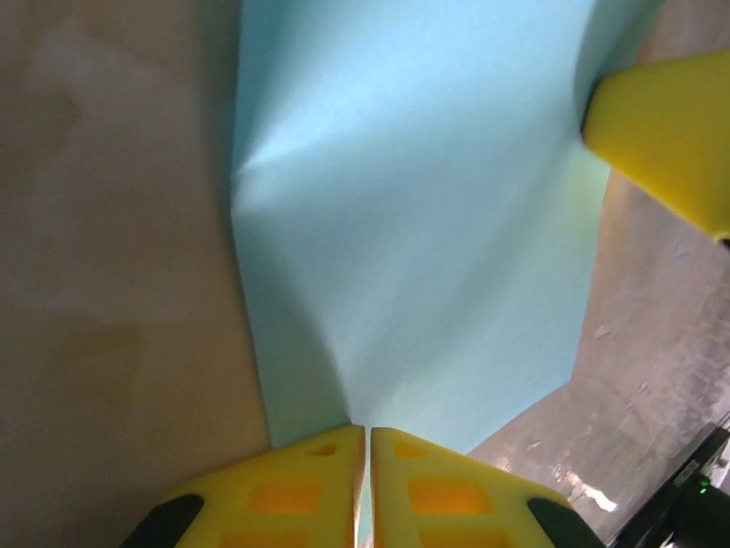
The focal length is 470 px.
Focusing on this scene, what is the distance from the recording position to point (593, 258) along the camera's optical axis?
128mm

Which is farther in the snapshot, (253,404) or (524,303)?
(524,303)

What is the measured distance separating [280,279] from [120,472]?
0.034m

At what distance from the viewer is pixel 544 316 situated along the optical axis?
0.123m

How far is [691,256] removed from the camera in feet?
0.600

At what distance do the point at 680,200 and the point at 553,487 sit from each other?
141mm

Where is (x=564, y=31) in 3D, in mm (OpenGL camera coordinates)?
(37, 44, -85)

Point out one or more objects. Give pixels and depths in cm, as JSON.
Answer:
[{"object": "paper", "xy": [415, 229], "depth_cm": 8.0}]

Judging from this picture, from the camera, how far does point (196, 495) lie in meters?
0.064

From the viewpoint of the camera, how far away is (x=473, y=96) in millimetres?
77

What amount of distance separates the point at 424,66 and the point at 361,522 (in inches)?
3.68

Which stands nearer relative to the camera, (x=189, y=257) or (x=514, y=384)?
(x=189, y=257)

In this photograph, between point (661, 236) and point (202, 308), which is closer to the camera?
point (202, 308)

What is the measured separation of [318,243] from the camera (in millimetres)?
69

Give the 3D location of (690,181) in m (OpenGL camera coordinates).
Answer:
(0.057, 0.016, -0.082)

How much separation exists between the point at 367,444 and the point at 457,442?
3.5 cm

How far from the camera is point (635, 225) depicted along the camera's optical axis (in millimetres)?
138

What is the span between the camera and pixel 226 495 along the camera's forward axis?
6.4 cm
